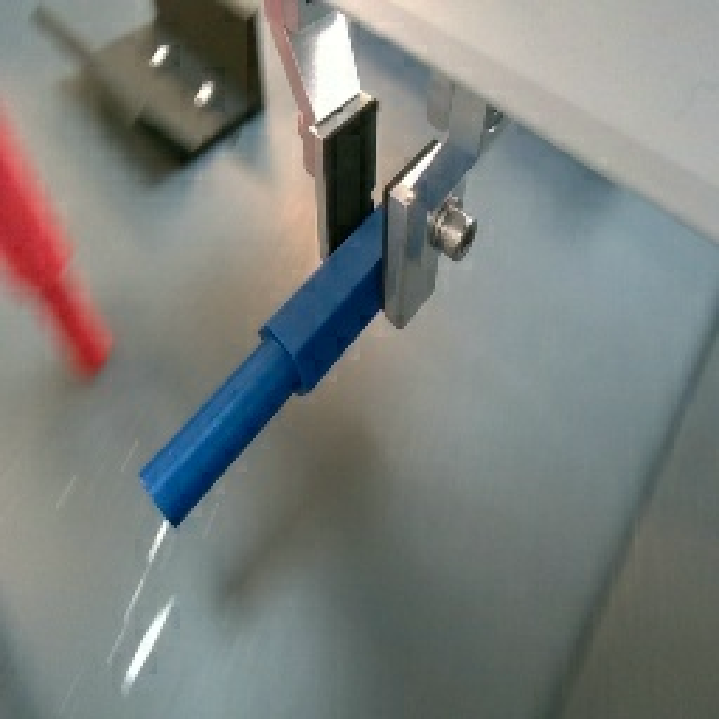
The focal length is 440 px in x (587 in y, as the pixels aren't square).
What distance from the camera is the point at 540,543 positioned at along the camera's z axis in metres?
0.175

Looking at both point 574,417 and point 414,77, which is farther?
point 414,77

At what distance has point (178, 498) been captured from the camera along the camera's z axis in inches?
4.79

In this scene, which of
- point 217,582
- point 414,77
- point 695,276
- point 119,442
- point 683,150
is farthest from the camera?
point 414,77

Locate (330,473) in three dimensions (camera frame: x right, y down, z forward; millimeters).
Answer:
(-9, 36, 185)

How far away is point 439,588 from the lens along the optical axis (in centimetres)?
16.7

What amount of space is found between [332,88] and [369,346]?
100 mm

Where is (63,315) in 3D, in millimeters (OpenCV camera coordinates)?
(-118, -13, 178)

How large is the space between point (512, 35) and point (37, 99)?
34.2 centimetres

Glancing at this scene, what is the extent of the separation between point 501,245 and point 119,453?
20.9 centimetres

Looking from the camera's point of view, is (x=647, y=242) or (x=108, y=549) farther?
(x=647, y=242)

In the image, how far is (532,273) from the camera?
0.238 meters

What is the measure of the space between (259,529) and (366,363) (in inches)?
2.95

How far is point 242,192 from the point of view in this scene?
259 millimetres

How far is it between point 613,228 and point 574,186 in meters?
0.032

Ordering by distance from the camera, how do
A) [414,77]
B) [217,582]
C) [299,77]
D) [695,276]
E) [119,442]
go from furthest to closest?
[414,77] > [695,276] > [119,442] > [217,582] > [299,77]

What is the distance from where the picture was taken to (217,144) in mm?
278

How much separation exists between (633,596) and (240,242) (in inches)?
8.47

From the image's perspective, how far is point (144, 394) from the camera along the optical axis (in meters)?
0.199

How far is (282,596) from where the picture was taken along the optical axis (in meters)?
0.164

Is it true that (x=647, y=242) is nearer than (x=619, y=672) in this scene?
No

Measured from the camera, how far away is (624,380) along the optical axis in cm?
21.0

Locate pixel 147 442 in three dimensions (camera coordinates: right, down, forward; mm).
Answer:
(-88, 27, 189)
